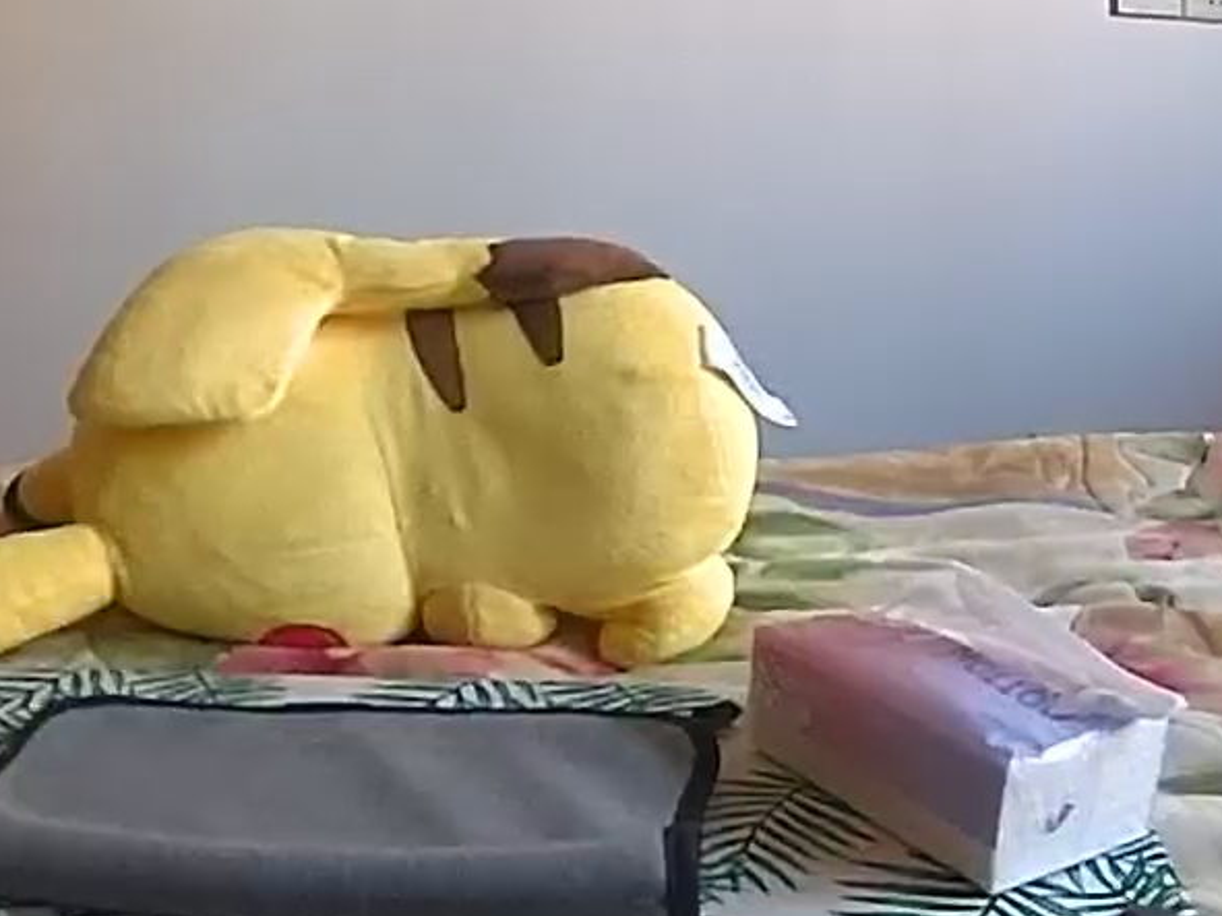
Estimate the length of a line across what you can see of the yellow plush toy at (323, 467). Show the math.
Actual size ≈ 20.7 cm
Edges: (323, 626), (324, 233)
Size in pixels = sqrt((324 - 323)^2 + (626 - 233)^2) = 393 px
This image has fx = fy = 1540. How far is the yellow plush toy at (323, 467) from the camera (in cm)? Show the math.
Distance from the camera = focal length * actual size / size in pixels = 1540 * 20.7 / 393 = 81.1 cm
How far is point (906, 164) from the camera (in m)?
1.66
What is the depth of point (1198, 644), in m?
0.76
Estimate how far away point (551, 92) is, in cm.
167.9
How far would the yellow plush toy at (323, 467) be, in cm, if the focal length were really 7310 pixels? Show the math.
Distance from the camera = focal length * actual size / size in pixels = 7310 * 20.7 / 393 = 385.0 cm
